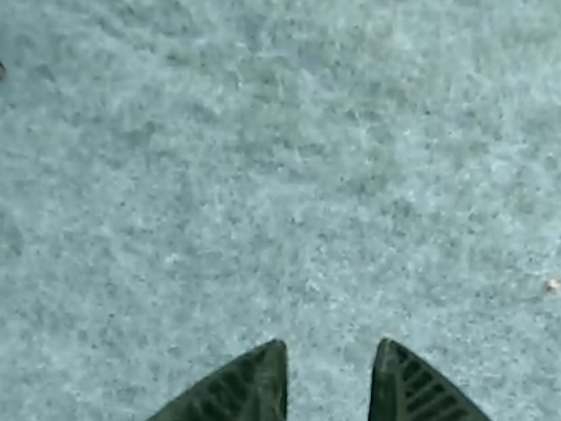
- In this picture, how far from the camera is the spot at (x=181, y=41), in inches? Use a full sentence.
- The depth of the spot at (x=181, y=41) is 6.3 inches.
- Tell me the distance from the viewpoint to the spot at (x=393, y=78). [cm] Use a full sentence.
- Looking through the camera, the spot at (x=393, y=78) is about 15.9 centimetres away.
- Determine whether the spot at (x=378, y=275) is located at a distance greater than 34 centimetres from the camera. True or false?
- False
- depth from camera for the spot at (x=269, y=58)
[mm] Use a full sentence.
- The depth of the spot at (x=269, y=58) is 159 millimetres.
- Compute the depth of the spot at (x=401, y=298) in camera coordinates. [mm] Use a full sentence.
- The range from the camera to the spot at (x=401, y=298) is 152 millimetres.
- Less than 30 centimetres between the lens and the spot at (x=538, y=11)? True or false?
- True
